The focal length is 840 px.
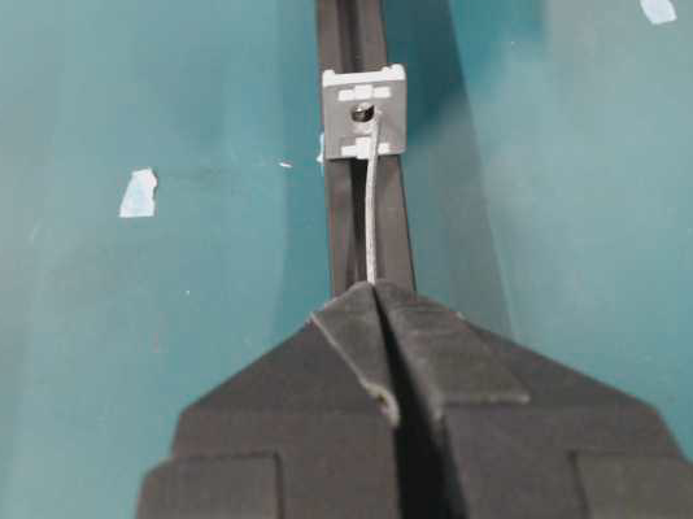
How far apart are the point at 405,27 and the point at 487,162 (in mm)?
65

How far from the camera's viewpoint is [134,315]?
23.0 centimetres

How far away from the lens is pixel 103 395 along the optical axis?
0.22 meters

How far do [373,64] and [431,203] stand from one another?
4.5 centimetres

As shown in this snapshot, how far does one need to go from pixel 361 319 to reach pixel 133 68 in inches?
7.56

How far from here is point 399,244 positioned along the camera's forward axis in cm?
19.8

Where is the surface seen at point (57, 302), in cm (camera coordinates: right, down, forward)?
(-8.1, 1.2, 23.4)

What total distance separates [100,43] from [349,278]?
6.04 inches

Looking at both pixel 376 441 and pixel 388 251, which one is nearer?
pixel 376 441

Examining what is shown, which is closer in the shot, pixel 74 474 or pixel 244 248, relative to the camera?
pixel 74 474

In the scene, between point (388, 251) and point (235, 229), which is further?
point (235, 229)

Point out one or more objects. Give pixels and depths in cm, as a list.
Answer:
- small silver metal fitting (364, 113): 20.1 cm

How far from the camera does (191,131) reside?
0.878ft

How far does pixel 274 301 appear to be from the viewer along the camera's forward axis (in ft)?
0.76

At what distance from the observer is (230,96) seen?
10.84 inches

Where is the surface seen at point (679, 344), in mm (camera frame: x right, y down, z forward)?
(86, 22, 221)

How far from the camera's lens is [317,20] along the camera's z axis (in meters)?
0.24

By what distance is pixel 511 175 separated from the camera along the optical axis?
0.26 meters
